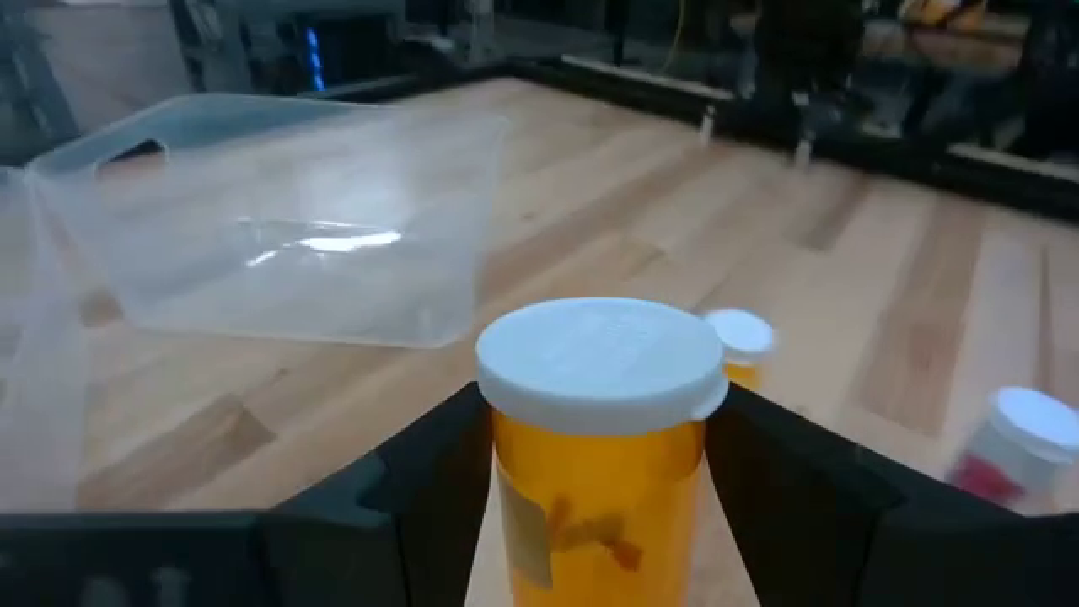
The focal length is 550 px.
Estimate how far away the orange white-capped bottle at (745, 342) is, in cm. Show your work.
True span ≈ 3.0 cm
Opposite edges: (733, 309), (761, 385)
Span in the image = √((761 - 733)² + (385 - 309)²) = 81 px
Depth = focal length × true span / span in the image = 550 × 3.0 / 81 = 20.4 cm
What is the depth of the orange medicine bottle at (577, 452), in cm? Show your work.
True span ≈ 3.5 cm
Opposite edges: (498, 452), (702, 452)
Span in the image = 702 - 498 = 204 px
Depth = focal length × true span / span in the image = 550 × 3.5 / 204 = 9.4 cm
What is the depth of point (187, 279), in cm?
30.1
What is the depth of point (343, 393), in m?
0.24
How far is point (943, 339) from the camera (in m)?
0.31
